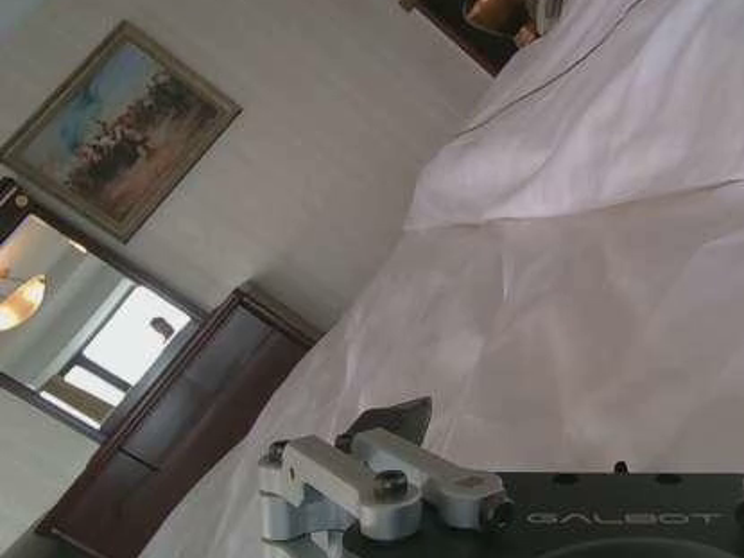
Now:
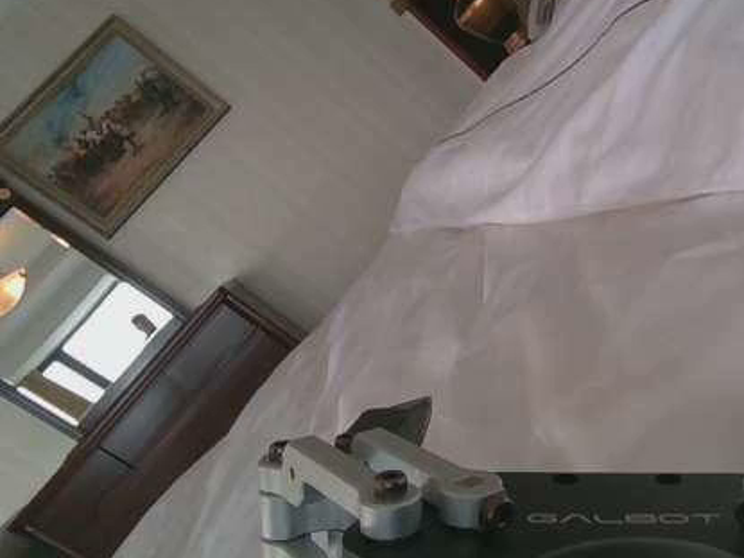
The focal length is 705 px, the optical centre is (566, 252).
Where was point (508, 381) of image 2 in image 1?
[534, 377]
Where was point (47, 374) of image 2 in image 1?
[68, 378]
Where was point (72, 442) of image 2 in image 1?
[94, 445]
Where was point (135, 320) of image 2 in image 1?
[153, 323]
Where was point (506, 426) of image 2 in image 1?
[535, 423]
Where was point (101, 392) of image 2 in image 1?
[121, 395]
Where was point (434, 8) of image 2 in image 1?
[443, 4]
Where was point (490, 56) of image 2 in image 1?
[500, 52]
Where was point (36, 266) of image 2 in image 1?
[55, 272]
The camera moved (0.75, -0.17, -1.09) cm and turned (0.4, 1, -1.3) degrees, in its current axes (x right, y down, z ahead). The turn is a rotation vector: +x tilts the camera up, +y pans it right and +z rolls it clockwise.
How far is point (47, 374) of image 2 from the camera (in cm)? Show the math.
In image 1: (68, 378)
Lens distortion: small
With the camera's turn undone = (68, 378) rotated by (-0.4, -1, 1.3) degrees = (46, 373)
Parallax in x = 46 - 47 = -1 px, too small to triangulate
Depth ≈ 297.0 cm
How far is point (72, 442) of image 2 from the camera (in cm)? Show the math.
In image 1: (94, 445)
Lens distortion: small
With the camera's turn undone = (94, 445) rotated by (-0.4, -1, 1.3) degrees = (71, 442)
Parallax in x = 71 - 72 = -1 px, too small to triangulate
Depth ≈ 300.3 cm
